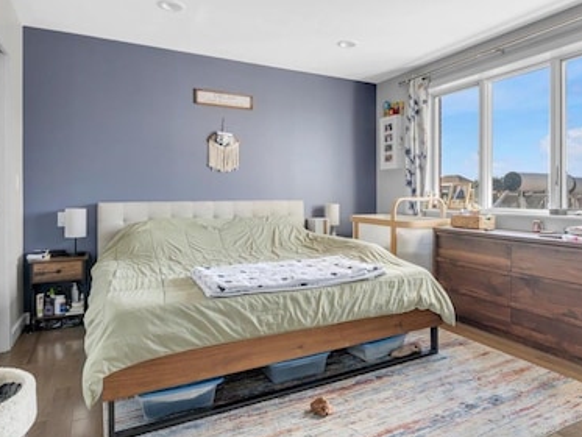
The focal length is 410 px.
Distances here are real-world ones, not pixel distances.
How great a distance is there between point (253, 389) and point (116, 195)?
2.42 m

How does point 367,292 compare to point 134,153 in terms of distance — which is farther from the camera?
point 134,153

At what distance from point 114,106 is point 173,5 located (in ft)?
4.25

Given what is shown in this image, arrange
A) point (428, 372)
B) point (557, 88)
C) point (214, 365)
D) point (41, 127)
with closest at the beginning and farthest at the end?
1. point (214, 365)
2. point (428, 372)
3. point (557, 88)
4. point (41, 127)

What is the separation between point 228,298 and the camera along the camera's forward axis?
7.41 feet

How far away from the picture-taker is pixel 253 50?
13.2ft

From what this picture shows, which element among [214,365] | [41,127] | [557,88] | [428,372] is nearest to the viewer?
[214,365]

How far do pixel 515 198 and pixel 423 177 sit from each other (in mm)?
1057

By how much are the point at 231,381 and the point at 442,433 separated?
1267 millimetres

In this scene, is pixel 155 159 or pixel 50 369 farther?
pixel 155 159

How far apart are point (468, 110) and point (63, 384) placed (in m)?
4.06

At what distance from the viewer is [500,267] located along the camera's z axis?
3.13 metres

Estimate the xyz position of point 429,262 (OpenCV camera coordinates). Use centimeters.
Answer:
(131, 41, 378)

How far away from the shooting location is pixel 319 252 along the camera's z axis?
3.69m

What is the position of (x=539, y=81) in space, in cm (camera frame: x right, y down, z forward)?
(217, -119, 333)

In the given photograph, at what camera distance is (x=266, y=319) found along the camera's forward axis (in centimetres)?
227

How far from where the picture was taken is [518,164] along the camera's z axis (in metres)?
3.55

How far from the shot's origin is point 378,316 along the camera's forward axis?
2.58 meters

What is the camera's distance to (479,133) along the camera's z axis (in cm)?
385

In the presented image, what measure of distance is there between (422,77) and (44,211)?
12.7 feet

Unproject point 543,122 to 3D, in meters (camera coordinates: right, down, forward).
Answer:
(2.18, -0.83, 3.30)

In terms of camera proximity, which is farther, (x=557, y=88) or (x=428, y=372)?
(x=557, y=88)

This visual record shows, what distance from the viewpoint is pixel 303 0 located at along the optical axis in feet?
9.59
